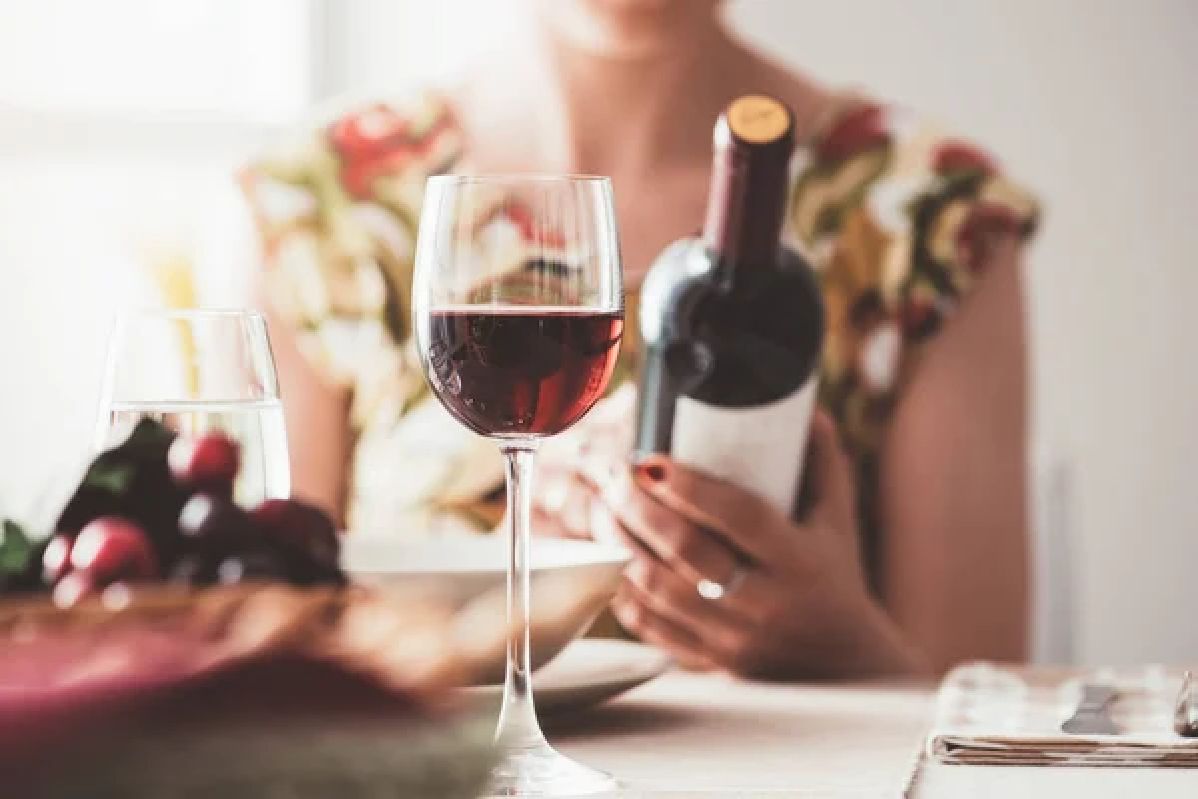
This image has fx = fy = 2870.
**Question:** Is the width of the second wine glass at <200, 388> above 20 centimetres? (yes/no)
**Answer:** No.

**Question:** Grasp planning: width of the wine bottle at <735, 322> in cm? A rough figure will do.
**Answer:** Maybe 8 centimetres.

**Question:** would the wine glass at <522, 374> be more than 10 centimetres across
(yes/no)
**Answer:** No.

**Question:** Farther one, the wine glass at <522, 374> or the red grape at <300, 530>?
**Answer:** Looks like the wine glass.

